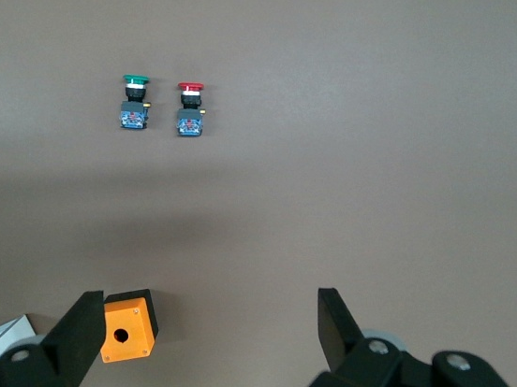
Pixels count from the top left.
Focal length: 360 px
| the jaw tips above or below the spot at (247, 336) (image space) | above |
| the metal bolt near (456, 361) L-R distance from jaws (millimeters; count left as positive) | -68 |
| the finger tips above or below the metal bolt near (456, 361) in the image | above |
